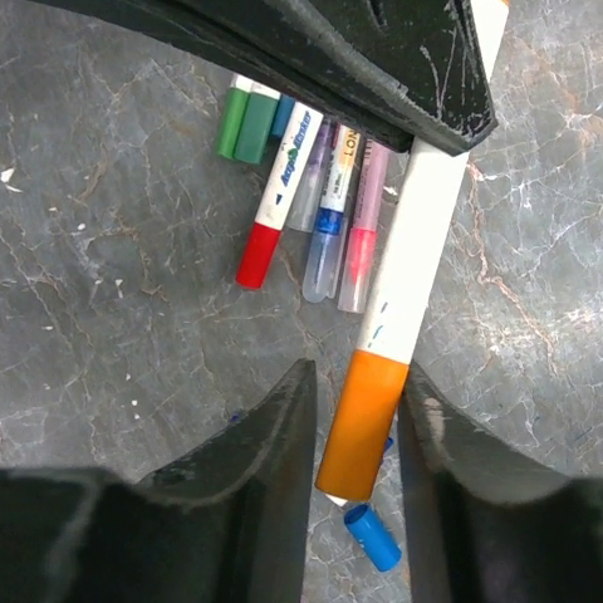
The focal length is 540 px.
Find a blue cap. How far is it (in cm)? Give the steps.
Location: (363, 524)
Endpoints: (352, 509), (394, 565)
Size in the image = sqrt((394 - 352)^2 + (565 - 509)^2) = 70 px
True size: about 3.4 cm
Distance from the camera = focal length * true size / size in the image = 540 * 3.4 / 70 = 26.2 cm
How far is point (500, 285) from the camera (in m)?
0.26
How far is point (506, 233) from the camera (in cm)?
25.6
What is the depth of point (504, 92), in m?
0.25
